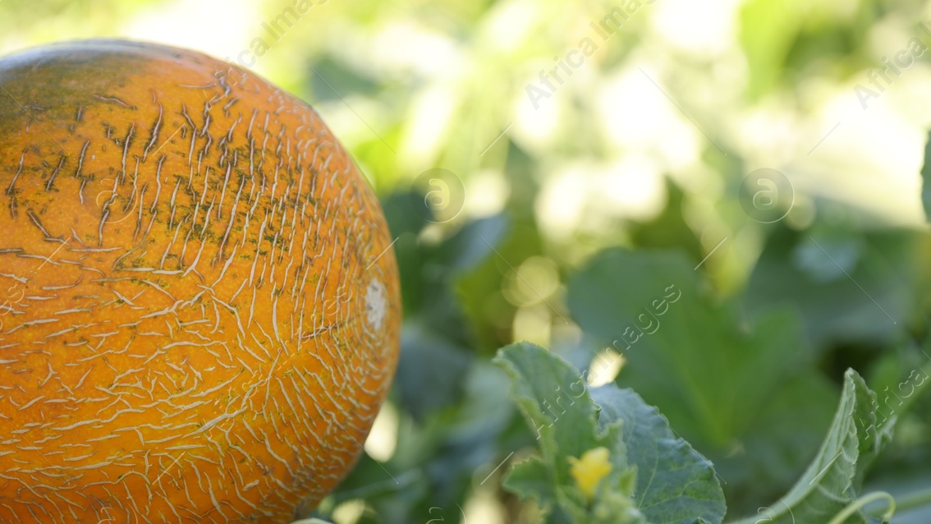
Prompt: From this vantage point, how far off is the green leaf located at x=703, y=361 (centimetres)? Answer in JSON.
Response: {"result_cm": 68.9}

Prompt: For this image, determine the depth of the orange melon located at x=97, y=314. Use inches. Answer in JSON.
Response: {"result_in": 19.6}

